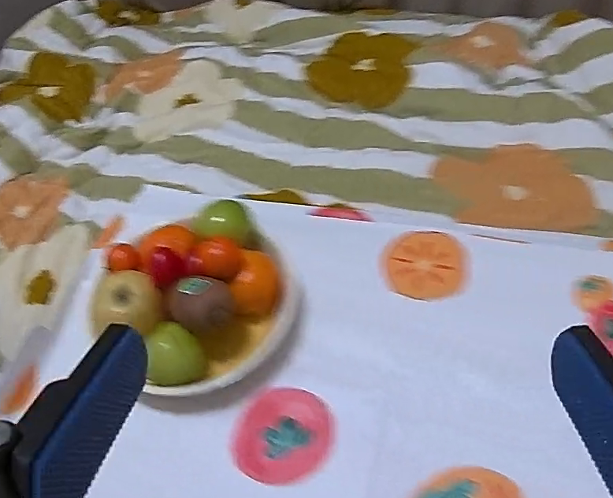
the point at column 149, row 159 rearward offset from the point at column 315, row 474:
23.6 inches
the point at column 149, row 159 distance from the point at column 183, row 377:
26.5 inches
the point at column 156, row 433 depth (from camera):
14.4 inches
